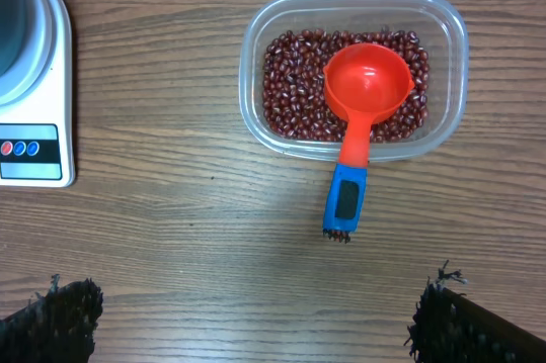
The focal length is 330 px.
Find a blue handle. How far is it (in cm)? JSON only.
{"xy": [339, 217], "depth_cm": 21.8}
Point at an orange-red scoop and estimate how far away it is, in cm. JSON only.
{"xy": [369, 83], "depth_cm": 27.1}
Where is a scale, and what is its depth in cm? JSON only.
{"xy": [6, 130], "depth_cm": 31.9}
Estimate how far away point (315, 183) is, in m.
0.311
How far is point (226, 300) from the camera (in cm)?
32.5
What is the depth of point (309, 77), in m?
0.279
